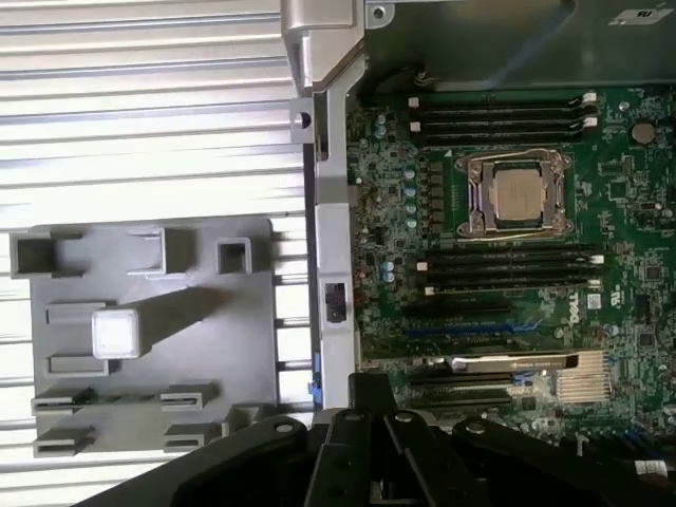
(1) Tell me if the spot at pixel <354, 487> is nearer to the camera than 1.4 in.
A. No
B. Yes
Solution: A. No
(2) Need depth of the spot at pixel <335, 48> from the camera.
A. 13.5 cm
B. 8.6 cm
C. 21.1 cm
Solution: C. 21.1 cm
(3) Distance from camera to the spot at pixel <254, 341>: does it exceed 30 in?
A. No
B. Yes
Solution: A. No
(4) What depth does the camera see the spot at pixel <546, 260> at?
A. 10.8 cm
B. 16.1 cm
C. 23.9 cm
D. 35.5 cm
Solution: D. 35.5 cm
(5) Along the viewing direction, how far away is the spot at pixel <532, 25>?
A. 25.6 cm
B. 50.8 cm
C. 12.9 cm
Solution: A. 25.6 cm
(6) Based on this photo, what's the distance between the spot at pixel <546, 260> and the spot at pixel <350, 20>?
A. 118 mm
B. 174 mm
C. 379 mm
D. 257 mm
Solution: D. 257 mm
